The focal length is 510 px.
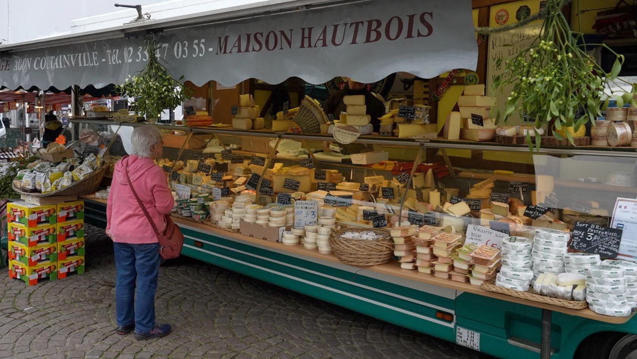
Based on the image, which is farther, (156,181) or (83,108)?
(83,108)

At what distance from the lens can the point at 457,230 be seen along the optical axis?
410cm

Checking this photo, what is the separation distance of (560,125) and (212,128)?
4.40 m

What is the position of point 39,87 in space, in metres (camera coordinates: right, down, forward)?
(-3.39, -1.12, 6.21)

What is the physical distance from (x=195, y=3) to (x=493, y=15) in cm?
443

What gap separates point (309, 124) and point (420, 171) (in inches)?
58.2

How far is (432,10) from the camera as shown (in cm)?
319

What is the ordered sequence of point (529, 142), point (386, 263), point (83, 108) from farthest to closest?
1. point (83, 108)
2. point (386, 263)
3. point (529, 142)

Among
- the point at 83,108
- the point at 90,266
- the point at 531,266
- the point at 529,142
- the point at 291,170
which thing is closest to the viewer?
the point at 529,142

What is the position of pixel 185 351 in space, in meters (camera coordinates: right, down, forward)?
(-1.12, 1.44, 4.30)

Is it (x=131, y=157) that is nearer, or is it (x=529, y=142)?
(x=529, y=142)

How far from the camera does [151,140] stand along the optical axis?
443 cm

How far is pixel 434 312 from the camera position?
395 centimetres

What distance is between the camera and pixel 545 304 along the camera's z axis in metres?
2.94

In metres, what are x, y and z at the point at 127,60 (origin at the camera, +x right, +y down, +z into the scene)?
(-1.92, -1.19, 5.13)

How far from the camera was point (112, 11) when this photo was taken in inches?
229

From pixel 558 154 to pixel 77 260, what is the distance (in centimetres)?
544

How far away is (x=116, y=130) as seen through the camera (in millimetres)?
7477

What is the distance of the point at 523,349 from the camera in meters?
3.54

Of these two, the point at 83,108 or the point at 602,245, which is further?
the point at 83,108

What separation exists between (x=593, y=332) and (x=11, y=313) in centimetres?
512

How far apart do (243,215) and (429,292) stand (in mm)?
1928

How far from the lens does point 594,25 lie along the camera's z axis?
5914 millimetres
